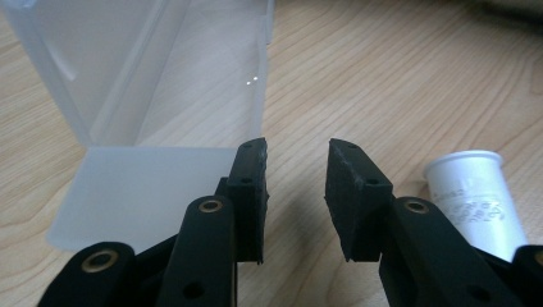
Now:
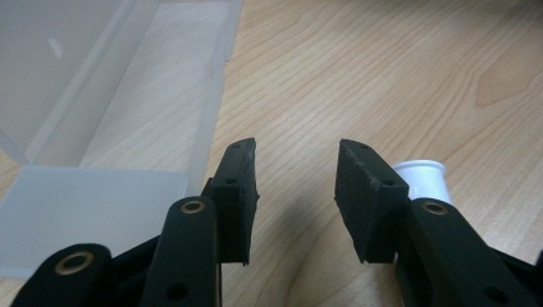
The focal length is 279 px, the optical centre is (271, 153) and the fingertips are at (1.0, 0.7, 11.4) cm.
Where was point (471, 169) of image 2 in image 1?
[527, 162]
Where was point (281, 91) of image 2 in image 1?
[316, 80]
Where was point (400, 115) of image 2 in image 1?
[444, 105]
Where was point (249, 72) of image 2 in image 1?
[283, 61]
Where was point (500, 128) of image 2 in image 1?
out of view
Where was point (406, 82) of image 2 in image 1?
[450, 70]
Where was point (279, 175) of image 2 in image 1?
[317, 166]
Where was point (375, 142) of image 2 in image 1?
[418, 133]
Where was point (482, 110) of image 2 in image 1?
[537, 99]
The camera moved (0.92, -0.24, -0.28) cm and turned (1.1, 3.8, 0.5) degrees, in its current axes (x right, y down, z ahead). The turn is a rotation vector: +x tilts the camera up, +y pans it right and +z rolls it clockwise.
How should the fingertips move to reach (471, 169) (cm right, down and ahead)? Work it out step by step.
Match in image 1: (527, 162)
Lens distortion: small
Without the rotation = (527, 162) rotated by (-1.1, -3.8, -0.5) degrees = (495, 165)
Disparity in x = 495 - 471 = 24 px
Pixels from centre = 495 - 271 = 224 px
Depth = (focal length * move right - pixels from centre * move ahead) / disparity = (279 * 0.92 - 224 * (-0.28)) / 24 = (256.68 - (-62.72)) / 24 = 319.4 / 24 = 13.3 cm
Right of the camera ≈ 9.7 cm
Down from the camera ≈ 0.8 cm
From the fingertips = (right, down, depth) - fingertips = (9.7, 0.8, 13.3) - (1.0, 0.7, 11.4) = (8.7, 0.1, 1.9) cm
Between the fingers? no
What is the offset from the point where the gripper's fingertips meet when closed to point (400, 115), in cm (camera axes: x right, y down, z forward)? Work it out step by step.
Match in image 1: (444, 105)
Lens distortion: small
Without the rotation = (444, 105) rotated by (-1.1, -3.8, -0.5) degrees = (419, 111)
Disparity in x = 419 - 400 = 19 px
Pixels from centre = 419 - 271 = 148 px
Depth = (focal length * move right - pixels from centre * move ahead) / disparity = (279 * 0.92 - 148 * (-0.28)) / 19 = (256.68 - (-41.44)) / 19 = 298.12 / 19 = 15.7 cm
Right of the camera = (x - centre x) * depth / focal length = (400 - 271) * 15.7 / 279 = 7.3 cm
Down from the camera = (y - centre y) * depth / focal length = (115 - 153) * 15.7 / 279 = -2.1 cm
From the fingertips = (right, down, depth) - fingertips = (7.3, -2.1, 15.7) - (1.0, 0.7, 11.4) = (6.3, -2.8, 4.3) cm
Between the fingers? no
